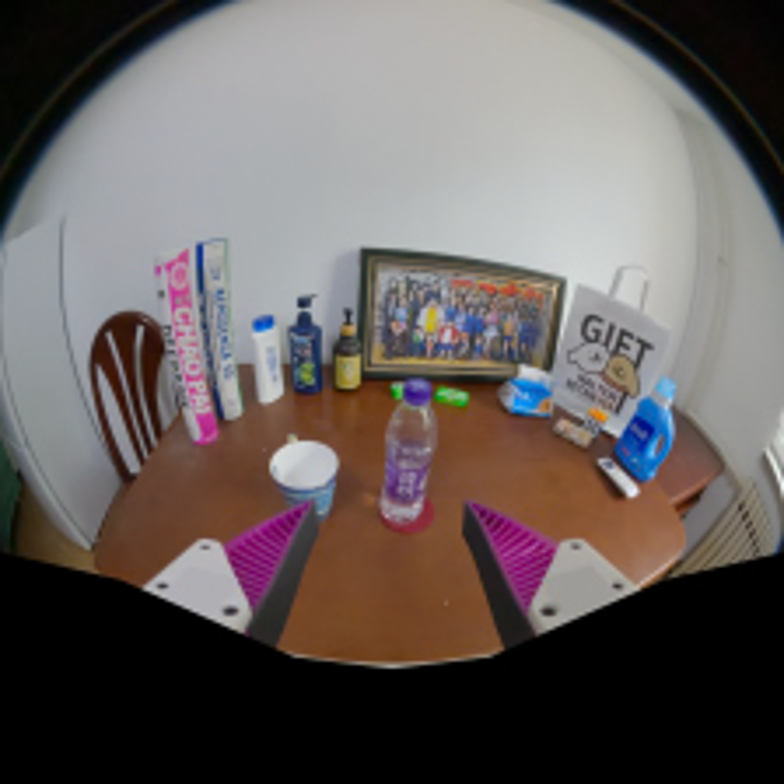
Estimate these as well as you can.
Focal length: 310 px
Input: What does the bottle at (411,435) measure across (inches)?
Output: The bottle at (411,435) is roughly 2.2 inches across.
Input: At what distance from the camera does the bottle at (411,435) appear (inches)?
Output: Measured from the camera, the bottle at (411,435) is 14.1 inches away.
